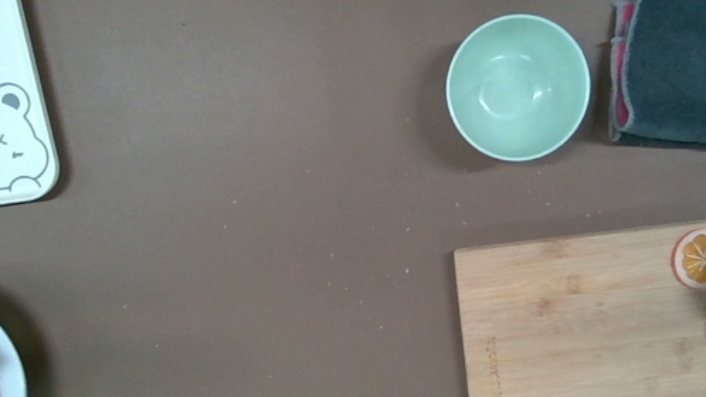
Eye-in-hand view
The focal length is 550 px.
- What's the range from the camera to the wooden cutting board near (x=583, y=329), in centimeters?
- About 53.1cm from the camera.
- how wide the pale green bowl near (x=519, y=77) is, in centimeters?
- 11.8cm
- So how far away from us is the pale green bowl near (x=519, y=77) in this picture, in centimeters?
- I'd estimate 49.4cm.
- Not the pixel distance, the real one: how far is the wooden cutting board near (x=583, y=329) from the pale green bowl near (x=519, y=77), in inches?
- Straight line: 9.8in.
